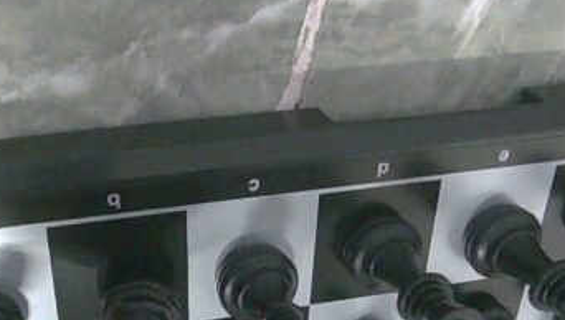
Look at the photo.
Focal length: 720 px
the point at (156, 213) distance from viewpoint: 16 cm.
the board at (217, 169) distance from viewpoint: 16 cm.
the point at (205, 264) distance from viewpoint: 17 cm.
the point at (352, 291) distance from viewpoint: 19 cm.
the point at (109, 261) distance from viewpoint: 16 cm.
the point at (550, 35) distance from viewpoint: 20 cm.
